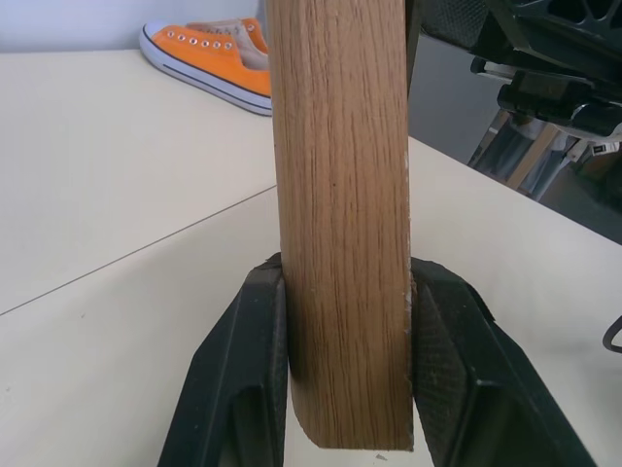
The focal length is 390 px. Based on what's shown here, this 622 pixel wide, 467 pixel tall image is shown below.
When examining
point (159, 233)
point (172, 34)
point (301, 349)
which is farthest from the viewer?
point (172, 34)

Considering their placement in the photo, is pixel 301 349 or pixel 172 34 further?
pixel 172 34

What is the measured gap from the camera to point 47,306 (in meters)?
0.24

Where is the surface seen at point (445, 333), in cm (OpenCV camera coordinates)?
(2.4, 1.7, 6.7)

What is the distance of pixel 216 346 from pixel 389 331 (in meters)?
0.04

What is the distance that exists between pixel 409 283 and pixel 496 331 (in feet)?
0.06

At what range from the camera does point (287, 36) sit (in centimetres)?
8.2

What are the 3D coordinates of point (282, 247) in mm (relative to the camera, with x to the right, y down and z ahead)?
(-6, 3, 91)

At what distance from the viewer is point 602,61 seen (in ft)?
0.32

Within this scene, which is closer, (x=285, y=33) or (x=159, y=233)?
(x=285, y=33)

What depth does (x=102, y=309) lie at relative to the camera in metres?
0.25

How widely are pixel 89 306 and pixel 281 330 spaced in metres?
0.21

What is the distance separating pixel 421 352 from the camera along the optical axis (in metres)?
0.08

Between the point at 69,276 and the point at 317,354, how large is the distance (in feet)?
0.78

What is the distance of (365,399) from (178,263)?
0.779 feet

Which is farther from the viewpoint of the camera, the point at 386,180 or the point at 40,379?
the point at 40,379

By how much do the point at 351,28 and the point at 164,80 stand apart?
559 millimetres

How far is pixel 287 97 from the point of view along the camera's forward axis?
3.32 inches

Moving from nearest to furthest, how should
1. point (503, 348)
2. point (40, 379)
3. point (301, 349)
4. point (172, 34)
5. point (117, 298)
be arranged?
point (503, 348)
point (301, 349)
point (40, 379)
point (117, 298)
point (172, 34)

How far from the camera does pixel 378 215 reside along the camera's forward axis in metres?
0.08

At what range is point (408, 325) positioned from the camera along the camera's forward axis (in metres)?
0.08

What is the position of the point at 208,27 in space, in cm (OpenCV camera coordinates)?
(-15.6, -32.5, 59.8)

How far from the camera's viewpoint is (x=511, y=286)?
0.39 meters
